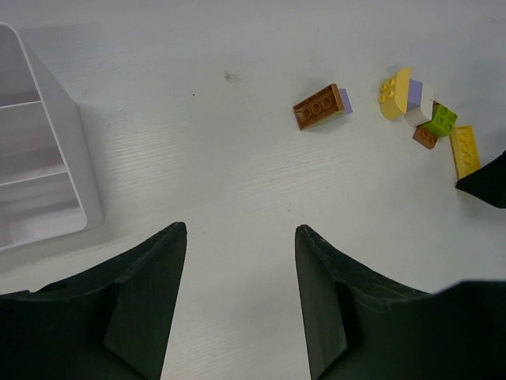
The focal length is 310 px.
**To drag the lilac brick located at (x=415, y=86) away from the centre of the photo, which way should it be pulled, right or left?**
Right.

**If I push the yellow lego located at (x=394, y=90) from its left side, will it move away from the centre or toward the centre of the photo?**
Away from the centre.

